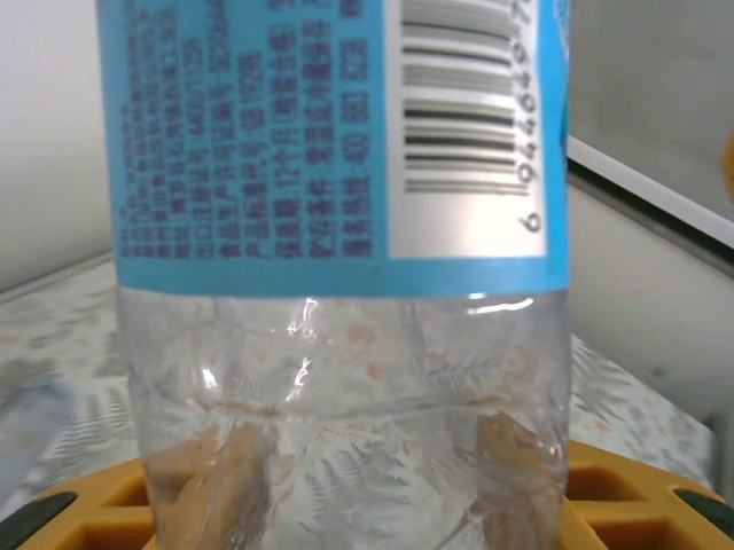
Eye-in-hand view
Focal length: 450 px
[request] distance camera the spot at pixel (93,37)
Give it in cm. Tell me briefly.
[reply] 43.4 cm or so.
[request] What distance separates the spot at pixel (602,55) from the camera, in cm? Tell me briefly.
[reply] Approximately 60.0 cm.
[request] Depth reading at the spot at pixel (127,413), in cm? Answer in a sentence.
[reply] It's about 42.3 cm away.
